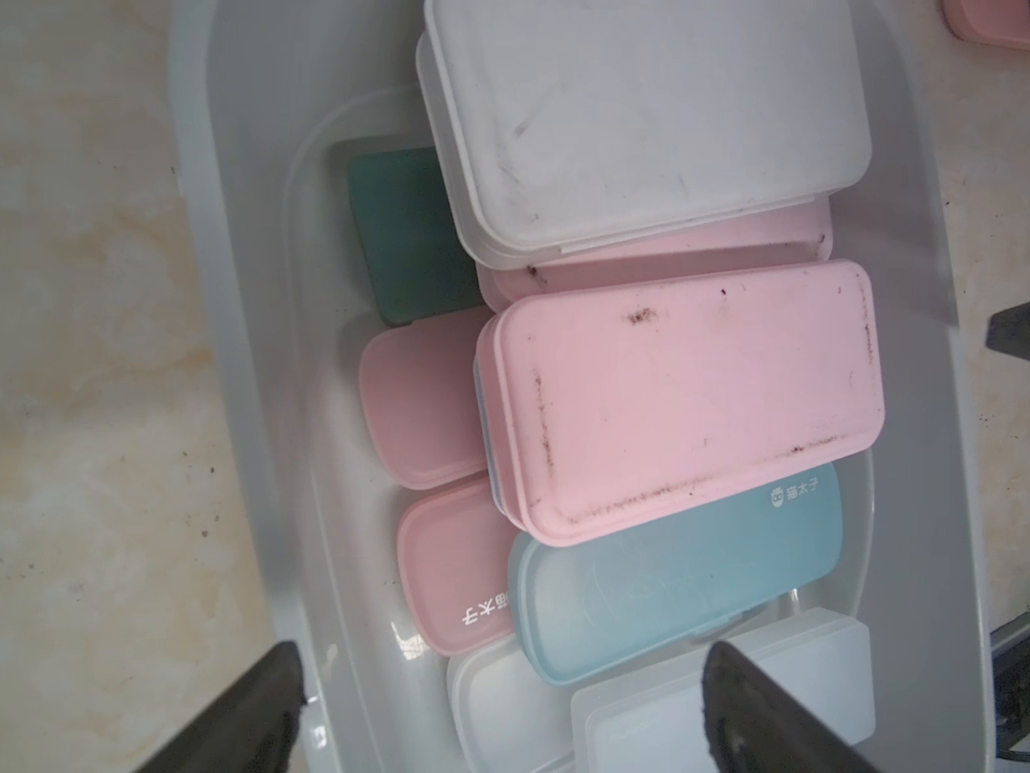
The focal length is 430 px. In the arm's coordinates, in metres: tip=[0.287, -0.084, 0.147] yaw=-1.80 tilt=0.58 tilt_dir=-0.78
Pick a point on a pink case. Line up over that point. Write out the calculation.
Pink case: pixel (679, 395)
Where the gripper would land: (410, 524)
Gap right in the picture ≈ 0.097 m
Gap up in the picture ≈ 0.056 m
Picture right, in the arm's axes = (cos(yaw), sin(yaw)) = (cos(-1.80), sin(-1.80)) = (-0.227, -0.974)
Picture up, in the arm's axes = (-sin(yaw), cos(yaw)) = (0.974, -0.227)
Move = gap right × picture right + gap up × picture up = 0.097 × (-0.227, -0.974) + 0.056 × (0.974, -0.227) = (0.033, -0.107) m
Goal = tip + move = (0.287, -0.084) + (0.033, -0.107) = (0.320, -0.191) m
Length of the move = √(0.033² + (-0.107)²) = 0.112 m
Lined up before moving (within 0.02 m)? 0.112 ≥ 0.02, so no
